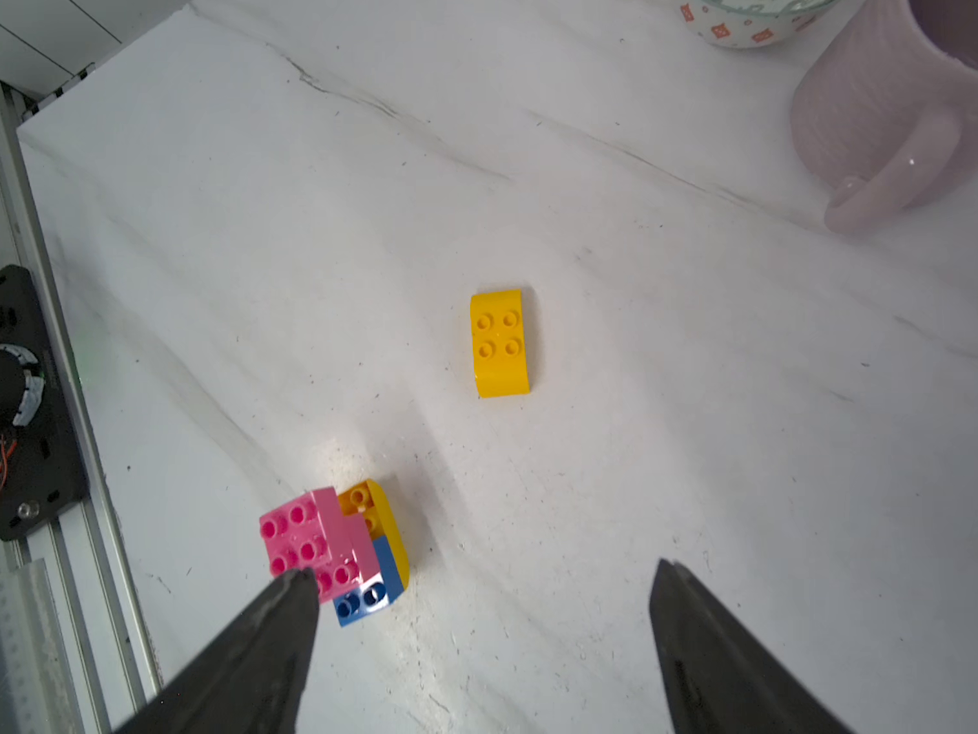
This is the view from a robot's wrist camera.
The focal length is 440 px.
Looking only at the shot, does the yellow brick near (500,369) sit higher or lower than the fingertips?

higher

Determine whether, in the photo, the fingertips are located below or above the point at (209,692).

above

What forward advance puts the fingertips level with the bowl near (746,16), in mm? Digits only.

233

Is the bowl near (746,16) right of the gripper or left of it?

right

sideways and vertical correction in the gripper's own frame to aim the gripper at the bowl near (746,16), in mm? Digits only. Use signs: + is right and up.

147, 133

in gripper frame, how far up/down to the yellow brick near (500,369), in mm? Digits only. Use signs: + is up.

-40

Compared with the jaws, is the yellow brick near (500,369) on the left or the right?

right

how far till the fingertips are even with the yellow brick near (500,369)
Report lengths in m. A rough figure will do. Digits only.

0.16

